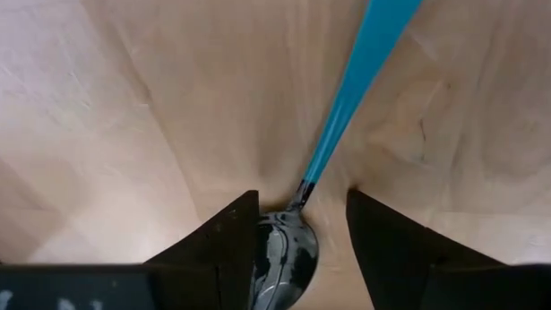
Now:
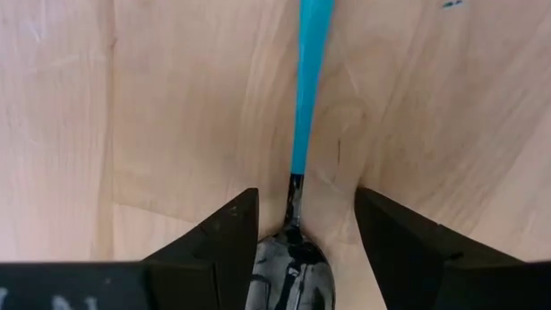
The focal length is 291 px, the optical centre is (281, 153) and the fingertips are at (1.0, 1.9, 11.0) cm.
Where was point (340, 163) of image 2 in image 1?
[426, 141]
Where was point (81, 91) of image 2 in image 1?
[142, 136]
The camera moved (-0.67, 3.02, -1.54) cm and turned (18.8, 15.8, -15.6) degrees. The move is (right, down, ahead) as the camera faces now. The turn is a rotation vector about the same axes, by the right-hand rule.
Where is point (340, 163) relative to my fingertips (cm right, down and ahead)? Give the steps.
In image 1: (426, 141)
Lens distortion: small
Without the rotation = (426, 141) rotated by (-18.8, -15.8, 15.6) degrees = (327, 263)
Disparity in y = 263 - 163 = 100 px
Pixels from centre = 263 - 153 = 110 px
Depth = (focal length * move down - pixels from centre * move ahead) / disparity = (291 * 3.02 - 110 * (-1.54)) / 100 = (878.82 - (-169.4)) / 100 = 1048.22 / 100 = 10.5 cm
Right of the camera = (x - centre x) * depth / focal length = (340 - 281) * 10.5 / 291 = 2.1 cm
Down from the camera = (y - centre y) * depth / focal length = (163 - 153) * 10.5 / 291 = 0.4 cm
Offset = (right, down, depth) - fingertips = (2.1, 0.4, 10.5) - (1.0, 1.9, 11.0) = (1.1, -1.5, -0.5) cm
If I closed now, would that point be between the fingertips? maybe
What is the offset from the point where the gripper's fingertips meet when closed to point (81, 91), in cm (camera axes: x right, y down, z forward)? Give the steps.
In image 1: (142, 136)
Lens distortion: small
Without the rotation = (142, 136) rotated by (-18.8, -15.8, 15.6) degrees = (21, 181)
Disparity in y = 181 - 91 = 90 px
Pixels from centre = 181 - 153 = 28 px
Depth = (focal length * move down - pixels from centre * move ahead) / disparity = (291 * 3.02 - 28 * (-1.54)) / 90 = (878.82 - (-43.12)) / 90 = 921.94 / 90 = 10.2 cm
Right of the camera = (x - centre x) * depth / focal length = (81 - 281) * 10.2 / 291 = -7.0 cm
Down from the camera = (y - centre y) * depth / focal length = (91 - 153) * 10.2 / 291 = -2.2 cm
Offset = (right, down, depth) - fingertips = (-7.0, -2.2, 10.2) - (1.0, 1.9, 11.0) = (-8.0, -4.1, -0.8) cm
If I closed now, would that point be between the fingertips? no
